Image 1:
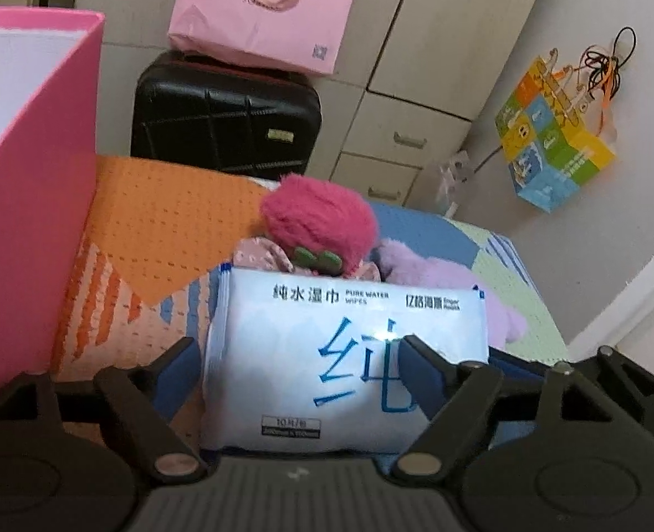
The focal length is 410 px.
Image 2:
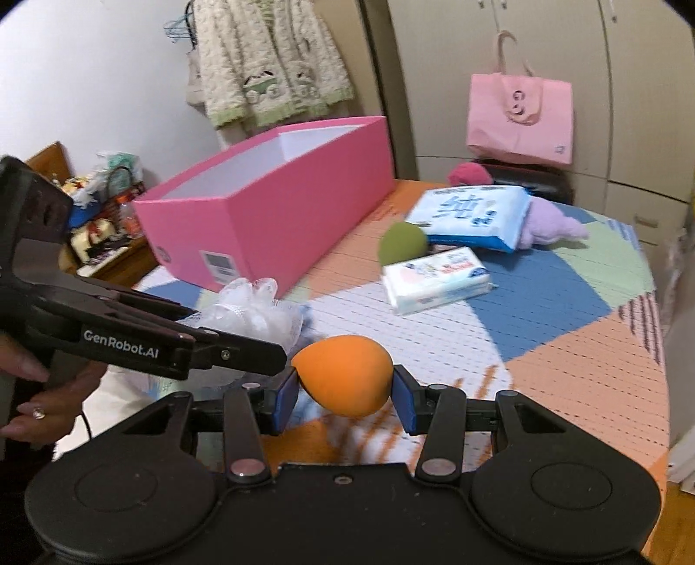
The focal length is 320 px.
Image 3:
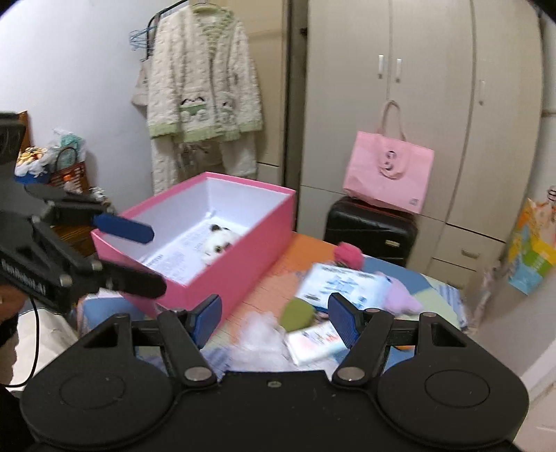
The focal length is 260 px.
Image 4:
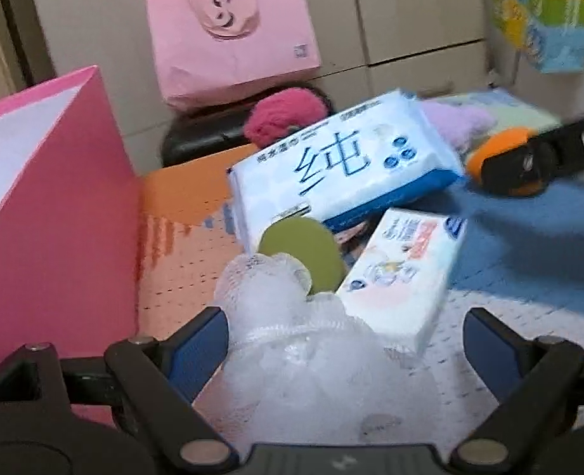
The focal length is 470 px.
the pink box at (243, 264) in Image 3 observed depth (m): 0.35
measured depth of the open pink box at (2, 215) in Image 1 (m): 0.08
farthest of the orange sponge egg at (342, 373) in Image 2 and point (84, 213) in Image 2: point (84, 213) in Image 2
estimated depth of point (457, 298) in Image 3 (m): 0.38
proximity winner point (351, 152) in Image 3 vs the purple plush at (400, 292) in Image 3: purple plush at (400, 292) in Image 3
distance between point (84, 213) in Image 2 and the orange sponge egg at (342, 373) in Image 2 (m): 1.31
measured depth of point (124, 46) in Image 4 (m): 0.92
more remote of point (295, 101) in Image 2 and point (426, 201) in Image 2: point (295, 101) in Image 2
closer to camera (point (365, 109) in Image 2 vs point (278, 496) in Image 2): point (278, 496) in Image 2
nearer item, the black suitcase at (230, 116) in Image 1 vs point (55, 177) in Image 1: point (55, 177) in Image 1
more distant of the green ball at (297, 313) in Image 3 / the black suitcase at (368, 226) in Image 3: black suitcase
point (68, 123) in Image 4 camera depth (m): 0.21
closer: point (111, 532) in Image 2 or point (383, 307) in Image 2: point (111, 532) in Image 2
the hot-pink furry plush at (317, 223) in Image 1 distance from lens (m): 0.19
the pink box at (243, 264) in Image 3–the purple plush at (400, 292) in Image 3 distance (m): 0.23
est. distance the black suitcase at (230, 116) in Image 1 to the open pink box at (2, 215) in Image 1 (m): 0.66
